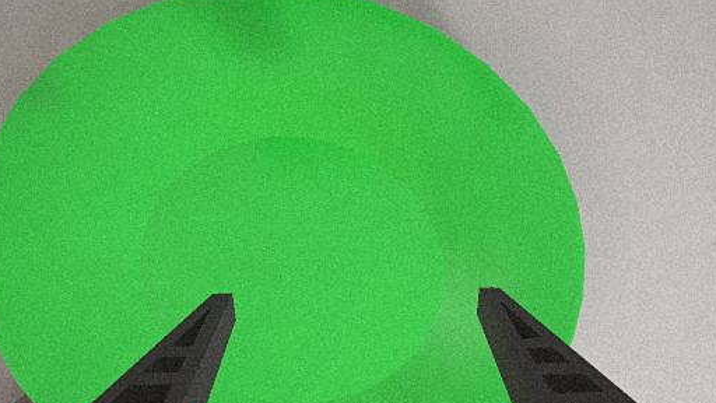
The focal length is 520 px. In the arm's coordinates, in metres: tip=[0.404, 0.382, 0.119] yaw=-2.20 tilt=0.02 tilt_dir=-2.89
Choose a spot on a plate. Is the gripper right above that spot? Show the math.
Plate: pixel (292, 214)
Spot straight below the gripper: (352, 211)
Error right in the image: about -0.018 m
Error up in the image: about -0.001 m
Image right, in the arm's axes = (cos(yaw), sin(yaw)) = (cos(-2.20), sin(-2.20)) = (-0.589, -0.808)
Image up, in the arm's axes = (-sin(yaw), cos(yaw)) = (0.808, -0.589)
Move = error right * image right + error up * image up = -0.018 * (-0.589, -0.808) + (-0.001) * (0.808, -0.589) = (0.010, 0.015) m
Target = tip + move = (0.404, 0.382) + (0.010, 0.015) = (0.414, 0.397) m
Length of the move = sqrt(0.010^2 + 0.015^2) = 0.018 m
Lined up (within 0.02 m)? 0.018 < 0.02, so yes
